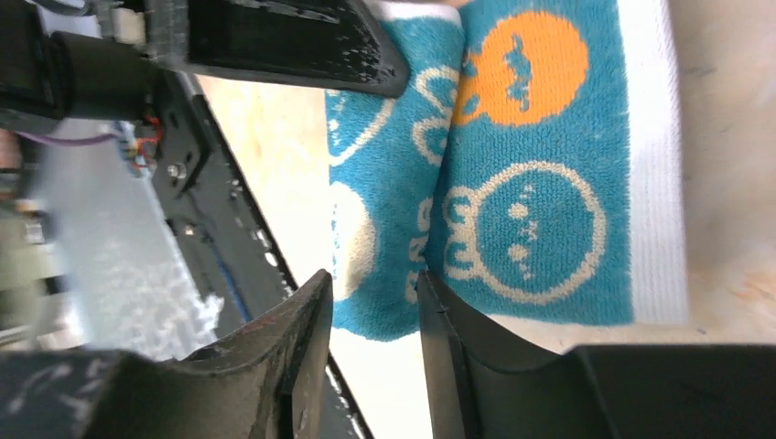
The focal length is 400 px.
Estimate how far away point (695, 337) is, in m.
0.135
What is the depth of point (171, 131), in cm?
31.9
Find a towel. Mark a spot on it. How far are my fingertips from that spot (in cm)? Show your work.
Where the fingertips would meet: at (377, 276), depth ≈ 14.9 cm
Towel: at (551, 240), depth ≈ 13.7 cm
Ahead = object depth - fingertip depth = 13.7 - 14.9 = -1.2 cm
Right of the fingertips ≈ 6.0 cm
Down from the fingertips ≈ -1.4 cm
Straight-line distance = √(ahead² + right² + down²) = √((-1.2)² + 6.0² + (-1.4)²) = 6.3 cm
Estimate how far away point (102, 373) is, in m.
0.032
